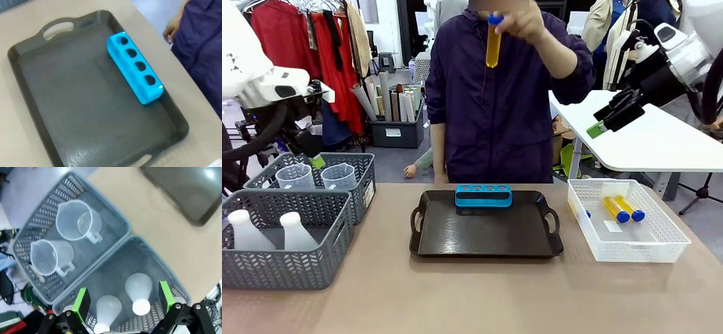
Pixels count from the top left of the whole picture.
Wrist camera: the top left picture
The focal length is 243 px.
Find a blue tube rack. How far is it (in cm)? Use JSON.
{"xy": [136, 68], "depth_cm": 51.1}
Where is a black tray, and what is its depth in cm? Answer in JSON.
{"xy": [85, 115], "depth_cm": 52.3}
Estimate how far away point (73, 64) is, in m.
0.572
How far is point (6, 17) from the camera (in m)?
0.637
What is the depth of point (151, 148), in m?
0.499
